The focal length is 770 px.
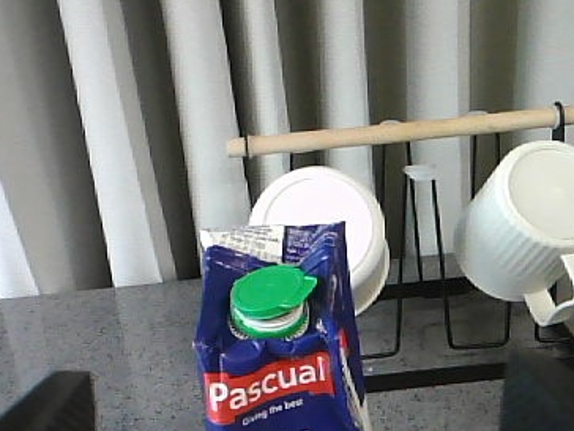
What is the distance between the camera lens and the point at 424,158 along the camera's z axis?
2.175ft

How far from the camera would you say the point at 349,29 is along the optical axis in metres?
0.605

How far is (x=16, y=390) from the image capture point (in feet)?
1.926

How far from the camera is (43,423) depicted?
0.092m

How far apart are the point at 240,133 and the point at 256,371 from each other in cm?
39.9

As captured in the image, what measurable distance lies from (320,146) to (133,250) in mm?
257

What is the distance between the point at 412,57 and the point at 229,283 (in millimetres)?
404

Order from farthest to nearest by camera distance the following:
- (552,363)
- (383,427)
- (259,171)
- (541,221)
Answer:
(259,171) > (383,427) > (541,221) > (552,363)

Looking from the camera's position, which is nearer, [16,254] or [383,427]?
[383,427]

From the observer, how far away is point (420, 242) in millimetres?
666

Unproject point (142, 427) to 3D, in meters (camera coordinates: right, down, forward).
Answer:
(-0.098, 0.143, 0.531)

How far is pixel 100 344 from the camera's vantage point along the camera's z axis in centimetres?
63.3

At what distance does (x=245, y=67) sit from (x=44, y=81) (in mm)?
179

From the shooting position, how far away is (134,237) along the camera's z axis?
70.5cm

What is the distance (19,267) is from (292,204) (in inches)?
13.42

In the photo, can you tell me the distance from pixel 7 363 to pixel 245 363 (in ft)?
1.305

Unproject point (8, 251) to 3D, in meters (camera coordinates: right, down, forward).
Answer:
(-0.248, 0.032, 0.705)

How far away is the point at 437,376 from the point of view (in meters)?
0.538

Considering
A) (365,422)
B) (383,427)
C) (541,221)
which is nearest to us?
(365,422)

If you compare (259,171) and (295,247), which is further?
(259,171)

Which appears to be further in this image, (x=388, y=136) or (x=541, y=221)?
(x=388, y=136)

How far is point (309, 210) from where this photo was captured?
0.474 metres

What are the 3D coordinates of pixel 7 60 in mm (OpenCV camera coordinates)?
(-231, -128, 653)
